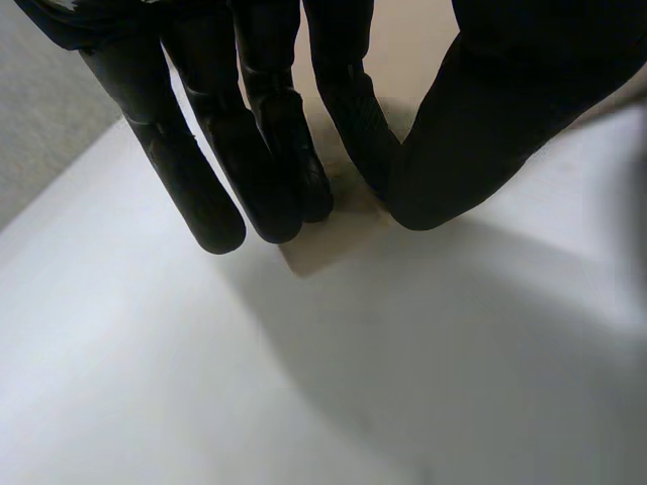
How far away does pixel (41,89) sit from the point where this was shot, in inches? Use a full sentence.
From where the picture was taken, pixel (41,89) is about 19.5 in away.

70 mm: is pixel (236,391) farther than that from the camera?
yep

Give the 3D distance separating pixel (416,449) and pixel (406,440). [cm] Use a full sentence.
Between pixel (416,449) and pixel (406,440), the distance is 0.3 cm.

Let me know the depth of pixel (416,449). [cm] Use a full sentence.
Seen from the camera, pixel (416,449) lies at a depth of 10.1 cm.

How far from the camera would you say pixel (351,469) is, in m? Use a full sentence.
Measured from the camera, pixel (351,469) is 0.106 m away.

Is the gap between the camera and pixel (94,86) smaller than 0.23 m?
nope

